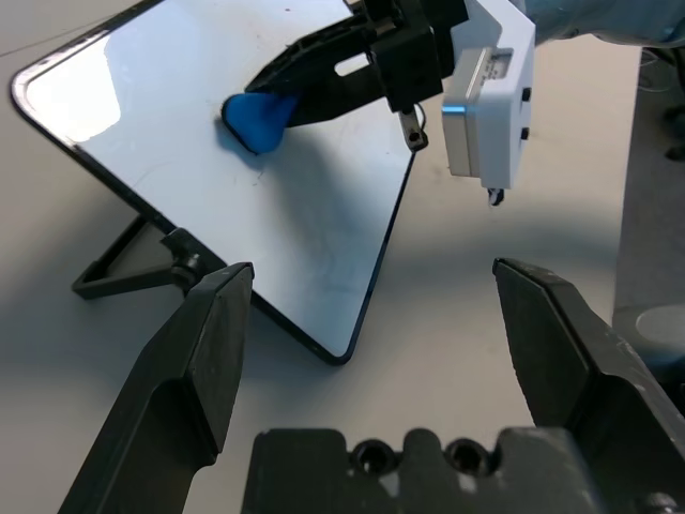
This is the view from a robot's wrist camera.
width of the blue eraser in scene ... 1.9 centimetres
